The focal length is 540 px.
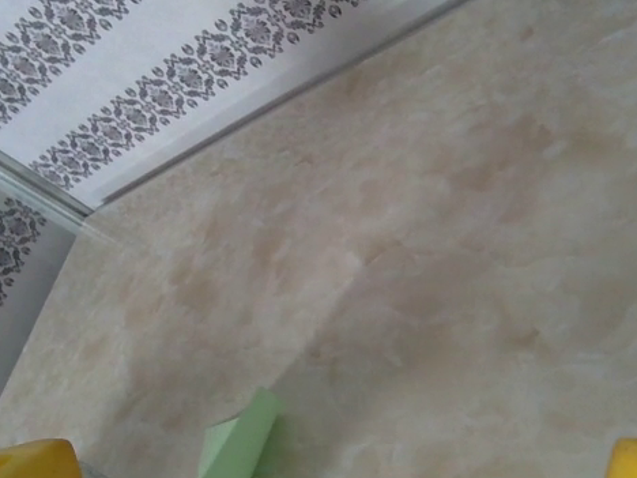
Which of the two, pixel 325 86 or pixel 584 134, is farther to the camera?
pixel 325 86

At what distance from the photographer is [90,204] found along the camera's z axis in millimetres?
938

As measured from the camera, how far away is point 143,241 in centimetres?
69.0

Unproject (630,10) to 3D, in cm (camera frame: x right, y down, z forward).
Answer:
(21.3, -15.6, 36.0)

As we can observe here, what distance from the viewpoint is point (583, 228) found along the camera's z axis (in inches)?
11.58

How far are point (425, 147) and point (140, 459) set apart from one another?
348 millimetres

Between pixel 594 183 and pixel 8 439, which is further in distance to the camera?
pixel 8 439

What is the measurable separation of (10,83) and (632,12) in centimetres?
73.9

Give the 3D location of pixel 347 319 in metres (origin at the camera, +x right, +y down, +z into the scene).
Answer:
(0.021, 0.057, 0.376)

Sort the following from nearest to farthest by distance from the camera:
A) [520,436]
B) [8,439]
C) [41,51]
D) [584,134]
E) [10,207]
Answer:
1. [520,436]
2. [584,134]
3. [8,439]
4. [41,51]
5. [10,207]

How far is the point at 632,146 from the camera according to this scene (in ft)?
0.989

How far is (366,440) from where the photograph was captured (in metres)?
0.311

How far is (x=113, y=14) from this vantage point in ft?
2.066

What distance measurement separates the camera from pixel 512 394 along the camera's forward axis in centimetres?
26.9

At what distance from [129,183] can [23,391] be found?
0.346 metres

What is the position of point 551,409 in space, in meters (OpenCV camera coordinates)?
(0.114, 0.083, 0.251)

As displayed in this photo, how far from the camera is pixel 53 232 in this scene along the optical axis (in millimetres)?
925

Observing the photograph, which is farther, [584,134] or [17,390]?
[17,390]

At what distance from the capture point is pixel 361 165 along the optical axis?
1.527 feet

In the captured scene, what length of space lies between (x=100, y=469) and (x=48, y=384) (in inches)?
8.55

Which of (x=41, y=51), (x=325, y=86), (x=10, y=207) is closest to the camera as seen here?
(x=325, y=86)

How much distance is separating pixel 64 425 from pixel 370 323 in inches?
15.41

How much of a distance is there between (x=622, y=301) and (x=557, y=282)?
0.118 ft
